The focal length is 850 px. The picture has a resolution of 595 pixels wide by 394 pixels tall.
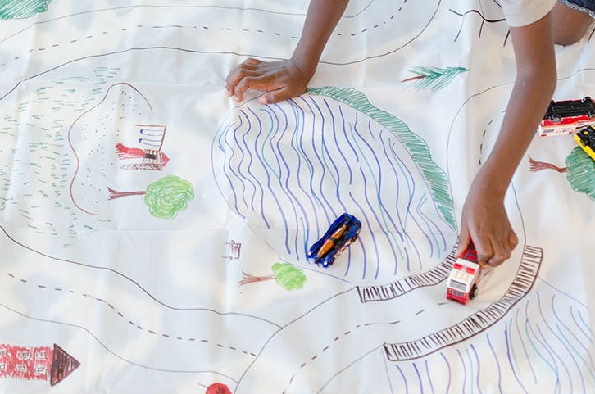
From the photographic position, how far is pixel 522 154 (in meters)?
0.93

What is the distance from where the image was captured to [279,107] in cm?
109

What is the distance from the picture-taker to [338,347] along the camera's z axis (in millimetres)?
915

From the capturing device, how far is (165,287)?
0.96 meters

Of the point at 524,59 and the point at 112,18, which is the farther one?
the point at 112,18

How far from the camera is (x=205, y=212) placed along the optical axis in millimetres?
1013

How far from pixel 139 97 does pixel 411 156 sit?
36 cm

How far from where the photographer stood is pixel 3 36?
1159 mm

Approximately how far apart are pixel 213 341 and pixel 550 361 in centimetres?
36

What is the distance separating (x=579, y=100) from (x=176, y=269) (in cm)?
54

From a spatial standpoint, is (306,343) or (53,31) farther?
(53,31)

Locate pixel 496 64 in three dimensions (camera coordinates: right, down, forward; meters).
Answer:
(0.26, -0.18, 1.11)

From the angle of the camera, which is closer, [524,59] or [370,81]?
[524,59]

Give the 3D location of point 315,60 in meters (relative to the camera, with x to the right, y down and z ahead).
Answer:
(0.02, -0.18, 1.10)

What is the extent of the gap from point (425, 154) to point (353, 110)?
112 mm

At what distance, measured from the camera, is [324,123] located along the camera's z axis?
108cm

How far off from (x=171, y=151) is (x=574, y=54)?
1.79 ft

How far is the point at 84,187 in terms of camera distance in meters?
1.03

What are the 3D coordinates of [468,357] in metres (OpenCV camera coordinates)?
(0.18, 0.17, 0.90)

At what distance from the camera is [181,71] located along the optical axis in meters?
1.12

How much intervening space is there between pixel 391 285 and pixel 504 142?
0.67 ft
